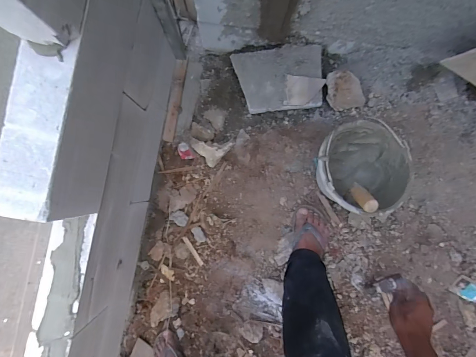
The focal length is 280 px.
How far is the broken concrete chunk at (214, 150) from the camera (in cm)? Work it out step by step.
Endpoints: (190, 141), (233, 145)
True size ≈ 16.5 cm
Size in pixels = √((233 − 190)² + (145 − 141)²) = 43 px
Depth = focal length × true size ÷ size in pixels = 280 × 16.5 ÷ 43 = 107.4 cm
